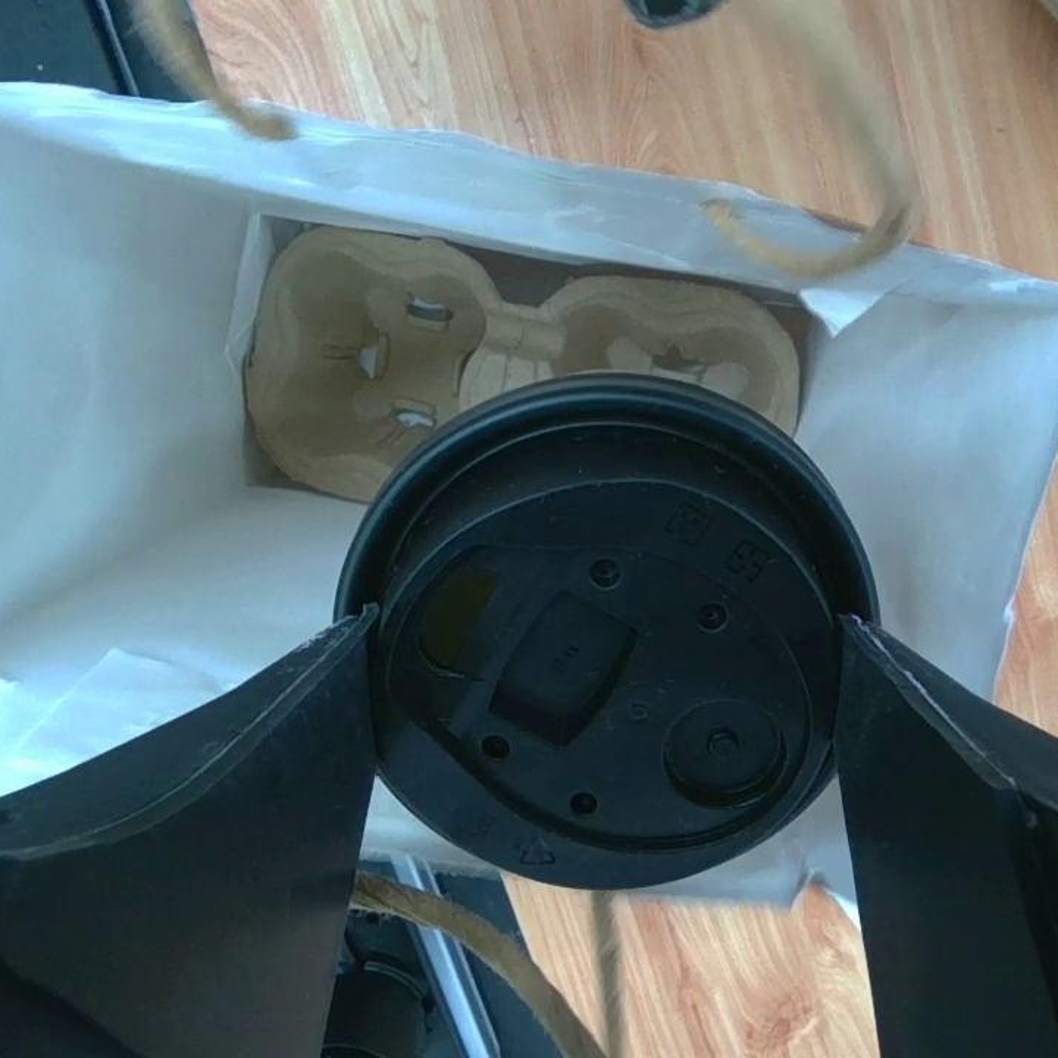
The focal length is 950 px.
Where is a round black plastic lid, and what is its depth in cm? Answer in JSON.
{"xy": [610, 567], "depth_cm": 13.8}
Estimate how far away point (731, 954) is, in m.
0.492
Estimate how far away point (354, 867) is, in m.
0.124
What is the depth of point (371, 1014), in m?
0.436
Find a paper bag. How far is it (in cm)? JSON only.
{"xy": [62, 563], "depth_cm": 23.8}
